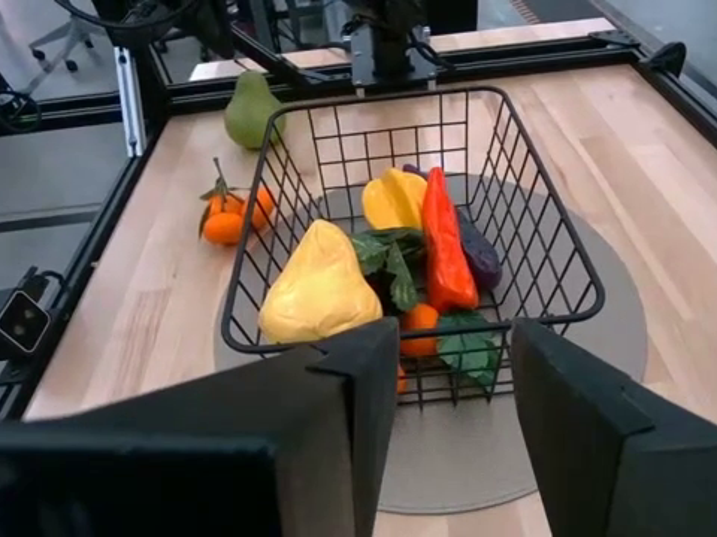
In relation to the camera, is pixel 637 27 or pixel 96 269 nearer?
pixel 96 269

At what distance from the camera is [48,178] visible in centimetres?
234.4

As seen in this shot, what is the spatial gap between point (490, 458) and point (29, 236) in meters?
2.220

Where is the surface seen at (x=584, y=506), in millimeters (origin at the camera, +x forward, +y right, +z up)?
(64, 31, -33)

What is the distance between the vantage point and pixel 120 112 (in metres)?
0.780

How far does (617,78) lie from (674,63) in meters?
0.076

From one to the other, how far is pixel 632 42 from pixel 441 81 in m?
0.311

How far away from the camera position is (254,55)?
701 mm

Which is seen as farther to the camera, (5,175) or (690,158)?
(5,175)

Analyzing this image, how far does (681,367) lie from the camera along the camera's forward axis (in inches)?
13.77

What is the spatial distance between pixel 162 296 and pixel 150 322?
3.4 cm

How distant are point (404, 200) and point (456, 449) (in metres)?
0.216

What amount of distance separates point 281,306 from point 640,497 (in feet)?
0.841

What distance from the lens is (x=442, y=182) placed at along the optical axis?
1.427 ft

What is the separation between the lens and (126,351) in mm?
444

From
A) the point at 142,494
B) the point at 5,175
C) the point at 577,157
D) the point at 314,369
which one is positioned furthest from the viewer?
the point at 5,175

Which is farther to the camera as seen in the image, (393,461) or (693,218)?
(693,218)

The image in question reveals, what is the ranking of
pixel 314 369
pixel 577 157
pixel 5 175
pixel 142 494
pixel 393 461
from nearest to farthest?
1. pixel 142 494
2. pixel 314 369
3. pixel 393 461
4. pixel 577 157
5. pixel 5 175

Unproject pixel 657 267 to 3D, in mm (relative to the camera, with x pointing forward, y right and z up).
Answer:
(423, 277, 1)

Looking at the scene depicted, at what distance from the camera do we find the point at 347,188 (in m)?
0.535

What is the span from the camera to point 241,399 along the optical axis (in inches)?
2.03

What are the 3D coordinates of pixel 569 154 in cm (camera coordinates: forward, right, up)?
(57.0, 25.9, 14.0)

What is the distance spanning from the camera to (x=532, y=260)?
1.398 ft
